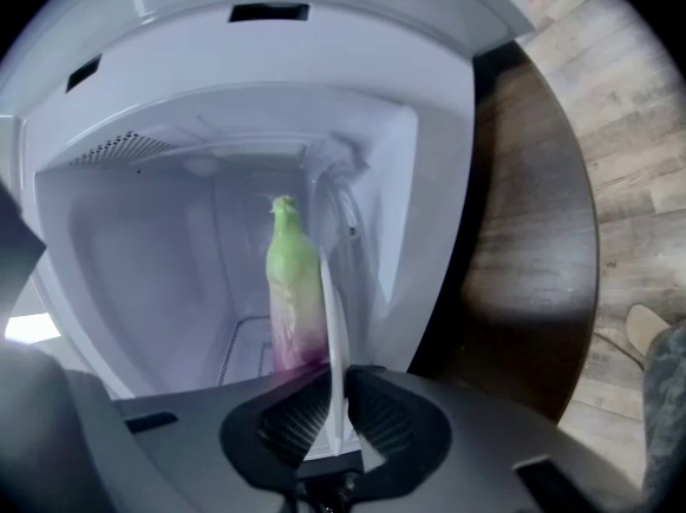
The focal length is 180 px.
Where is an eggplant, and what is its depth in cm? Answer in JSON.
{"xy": [294, 289], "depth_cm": 10.0}
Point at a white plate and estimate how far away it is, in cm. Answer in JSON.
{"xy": [332, 331], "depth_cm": 9.8}
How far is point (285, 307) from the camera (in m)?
0.10
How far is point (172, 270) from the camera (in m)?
0.17
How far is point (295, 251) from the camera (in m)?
0.10
